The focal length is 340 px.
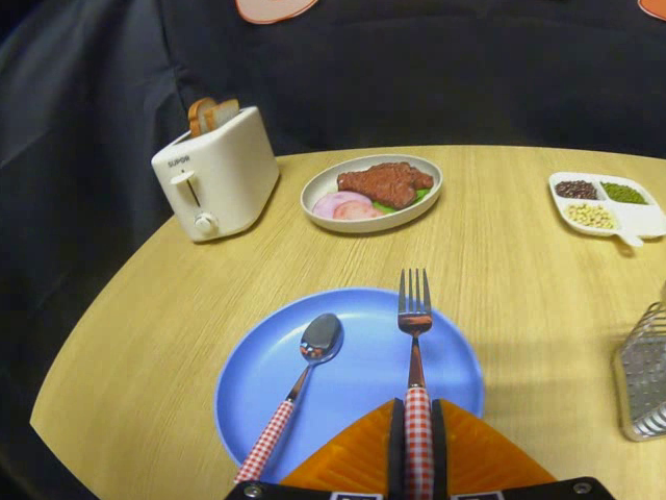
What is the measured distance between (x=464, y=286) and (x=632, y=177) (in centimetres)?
40.9

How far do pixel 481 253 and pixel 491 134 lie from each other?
1.477ft

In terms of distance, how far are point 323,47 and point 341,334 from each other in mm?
707

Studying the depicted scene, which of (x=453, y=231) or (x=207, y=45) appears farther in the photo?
(x=207, y=45)

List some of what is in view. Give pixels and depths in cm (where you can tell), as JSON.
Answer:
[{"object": "spoon", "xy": [301, 372], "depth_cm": 26.5}, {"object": "blue plate", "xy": [358, 377], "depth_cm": 24.9}, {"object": "wooden table", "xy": [535, 294], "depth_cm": 27.1}, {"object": "fork", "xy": [415, 326]}]

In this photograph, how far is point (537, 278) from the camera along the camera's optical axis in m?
0.29

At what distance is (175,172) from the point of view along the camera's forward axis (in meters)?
0.42

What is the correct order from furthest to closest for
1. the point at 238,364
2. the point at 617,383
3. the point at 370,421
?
the point at 238,364, the point at 617,383, the point at 370,421

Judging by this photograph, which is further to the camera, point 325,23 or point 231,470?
point 325,23

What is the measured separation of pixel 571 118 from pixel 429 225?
475mm

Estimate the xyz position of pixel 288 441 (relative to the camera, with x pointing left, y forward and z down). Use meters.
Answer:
(0.042, 0.213, 0.157)

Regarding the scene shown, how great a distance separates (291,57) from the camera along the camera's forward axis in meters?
0.69

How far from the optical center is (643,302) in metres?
0.22

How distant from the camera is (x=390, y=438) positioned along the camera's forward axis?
10.2 centimetres

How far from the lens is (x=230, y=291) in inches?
15.44

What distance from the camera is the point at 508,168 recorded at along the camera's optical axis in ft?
1.62

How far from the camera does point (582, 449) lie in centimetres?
14.2

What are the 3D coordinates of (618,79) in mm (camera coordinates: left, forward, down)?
(-534, 418, -420)
